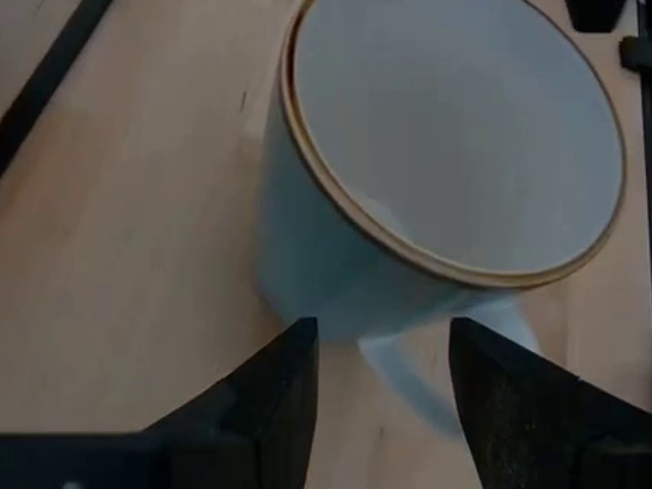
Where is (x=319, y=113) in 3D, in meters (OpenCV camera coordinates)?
(-0.001, -0.031, 0.116)

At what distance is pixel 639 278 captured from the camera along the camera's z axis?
0.895 feet

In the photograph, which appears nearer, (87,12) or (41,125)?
(41,125)

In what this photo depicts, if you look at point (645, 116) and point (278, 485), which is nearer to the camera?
point (278, 485)

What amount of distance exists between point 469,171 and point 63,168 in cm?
17.1

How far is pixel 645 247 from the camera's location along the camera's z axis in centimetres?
28.3

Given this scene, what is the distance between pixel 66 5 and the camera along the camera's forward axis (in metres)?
0.240

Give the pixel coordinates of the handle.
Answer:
(412,380)

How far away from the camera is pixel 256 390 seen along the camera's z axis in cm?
7.1

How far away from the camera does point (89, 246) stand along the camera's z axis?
0.663 feet

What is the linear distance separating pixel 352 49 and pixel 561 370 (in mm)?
89

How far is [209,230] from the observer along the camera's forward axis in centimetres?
21.8

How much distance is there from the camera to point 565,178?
4.96 inches

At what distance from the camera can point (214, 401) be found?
6.7 cm

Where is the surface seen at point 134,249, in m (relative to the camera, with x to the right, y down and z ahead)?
(-0.079, 0.002, 0.207)

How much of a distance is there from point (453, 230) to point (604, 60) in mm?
303

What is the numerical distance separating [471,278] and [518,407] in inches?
1.51

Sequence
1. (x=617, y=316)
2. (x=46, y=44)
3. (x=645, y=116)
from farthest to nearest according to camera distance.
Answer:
(x=645, y=116)
(x=617, y=316)
(x=46, y=44)
